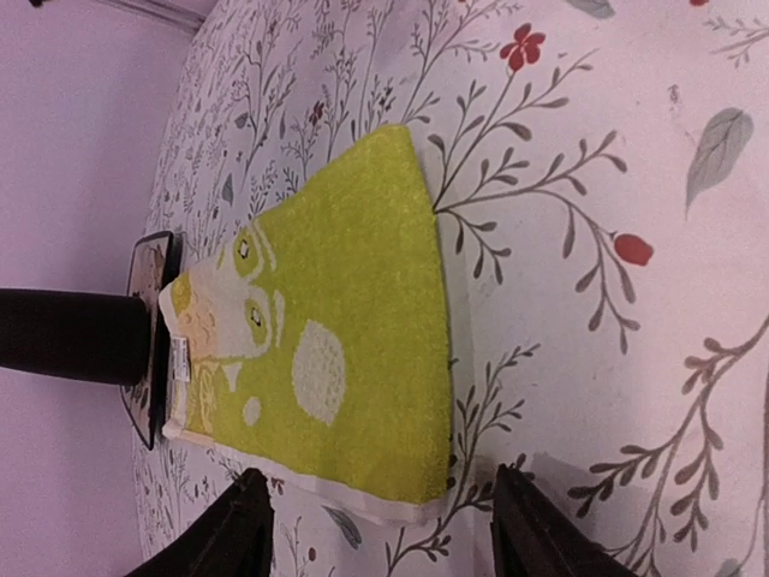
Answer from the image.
Q1. With the gripper at the image centre, which of its sides is less likely to bump the white label at (180, 349), right or left?
A1. right

Q2. If an object at the centre and the white label at (180, 349) were listed from right to left, would the white label at (180, 349) be listed before or after the centre object?
A2. after

